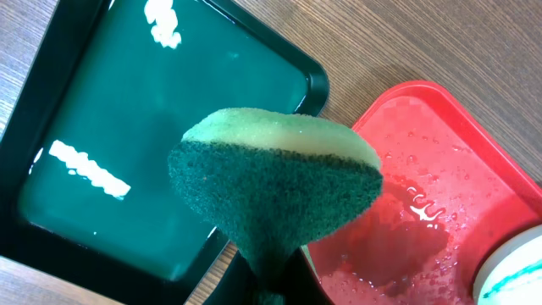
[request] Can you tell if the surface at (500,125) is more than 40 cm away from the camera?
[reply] No.
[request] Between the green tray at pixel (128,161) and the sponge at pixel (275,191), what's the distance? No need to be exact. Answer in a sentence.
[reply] The distance separating the green tray at pixel (128,161) and the sponge at pixel (275,191) is roughly 22 cm.
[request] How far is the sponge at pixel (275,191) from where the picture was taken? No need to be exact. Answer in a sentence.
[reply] The sponge at pixel (275,191) sits 7 cm from the camera.
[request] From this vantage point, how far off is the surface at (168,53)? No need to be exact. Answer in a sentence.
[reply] The camera is separated from the surface at (168,53) by 23 cm.
